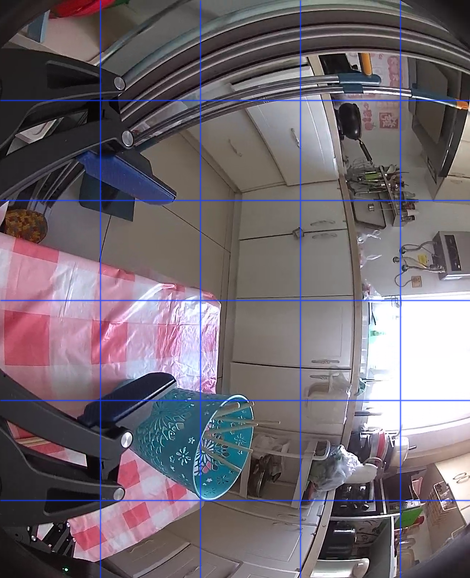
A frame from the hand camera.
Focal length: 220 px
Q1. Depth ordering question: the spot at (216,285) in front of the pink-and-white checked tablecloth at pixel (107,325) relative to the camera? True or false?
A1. false

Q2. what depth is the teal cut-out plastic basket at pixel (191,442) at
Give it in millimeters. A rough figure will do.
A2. 151 mm

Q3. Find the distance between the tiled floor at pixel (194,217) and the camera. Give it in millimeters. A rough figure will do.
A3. 1100 mm

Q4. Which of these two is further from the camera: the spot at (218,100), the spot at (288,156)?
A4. the spot at (288,156)

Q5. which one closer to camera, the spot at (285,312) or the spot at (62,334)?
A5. the spot at (62,334)

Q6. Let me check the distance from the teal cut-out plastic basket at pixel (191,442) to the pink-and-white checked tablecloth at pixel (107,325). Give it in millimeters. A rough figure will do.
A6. 172 mm

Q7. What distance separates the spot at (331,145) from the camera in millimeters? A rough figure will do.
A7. 870 mm

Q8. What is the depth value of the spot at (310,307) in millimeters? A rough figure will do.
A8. 1095 mm

